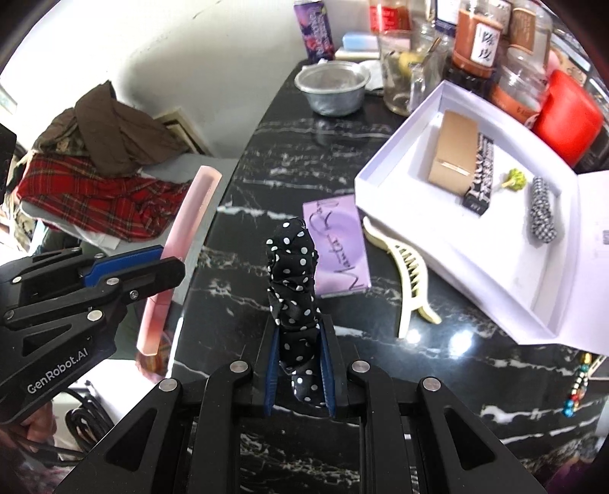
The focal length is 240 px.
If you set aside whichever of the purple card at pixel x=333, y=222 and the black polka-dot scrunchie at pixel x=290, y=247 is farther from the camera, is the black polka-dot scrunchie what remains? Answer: yes
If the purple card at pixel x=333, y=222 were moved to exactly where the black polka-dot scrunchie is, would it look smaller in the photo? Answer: no
